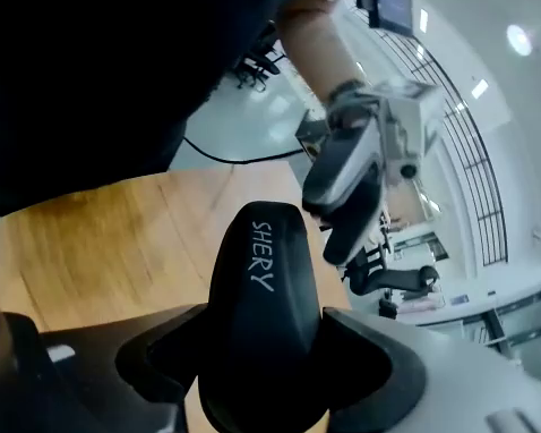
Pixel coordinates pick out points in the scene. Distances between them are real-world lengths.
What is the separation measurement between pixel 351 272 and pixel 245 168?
142.9cm

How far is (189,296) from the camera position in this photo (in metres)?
0.24

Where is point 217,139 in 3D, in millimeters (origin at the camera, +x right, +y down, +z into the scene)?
(-556, -817, 1704)

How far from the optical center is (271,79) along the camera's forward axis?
10.419 ft

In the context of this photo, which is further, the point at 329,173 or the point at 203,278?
the point at 203,278

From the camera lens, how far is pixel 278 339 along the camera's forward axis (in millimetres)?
78

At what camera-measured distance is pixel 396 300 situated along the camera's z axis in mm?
3059

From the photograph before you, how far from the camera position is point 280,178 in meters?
0.59

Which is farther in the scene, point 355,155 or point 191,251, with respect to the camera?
point 191,251

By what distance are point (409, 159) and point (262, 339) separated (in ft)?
0.62

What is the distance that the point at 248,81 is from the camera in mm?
2549

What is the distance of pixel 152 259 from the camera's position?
220 mm

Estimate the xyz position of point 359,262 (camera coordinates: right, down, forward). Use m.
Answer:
(0.820, 0.416, 1.445)

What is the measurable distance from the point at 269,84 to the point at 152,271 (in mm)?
3998

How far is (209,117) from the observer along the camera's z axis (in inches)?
68.19

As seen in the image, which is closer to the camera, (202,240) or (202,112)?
(202,240)

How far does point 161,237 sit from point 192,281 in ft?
0.29
